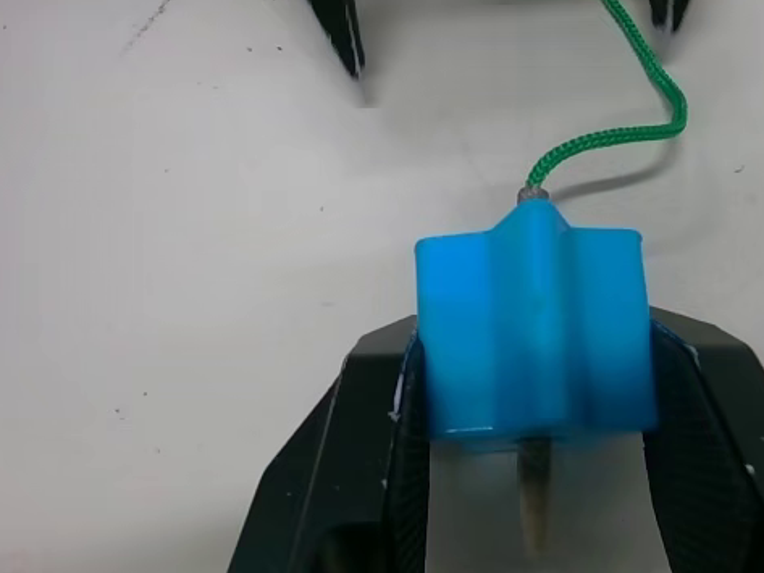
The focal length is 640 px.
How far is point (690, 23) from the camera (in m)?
0.123
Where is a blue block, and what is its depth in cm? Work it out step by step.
Location: (535, 333)
Opposite edges: (525, 202), (542, 434)
Size in pixels = sqrt((542 - 525)^2 + (434 - 202)^2) = 233 px
True size ≈ 2.9 cm
Depth = focal length * true size / size in pixels = 640 * 2.9 / 233 = 8.0 cm
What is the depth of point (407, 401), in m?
0.072
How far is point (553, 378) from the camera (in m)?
0.075
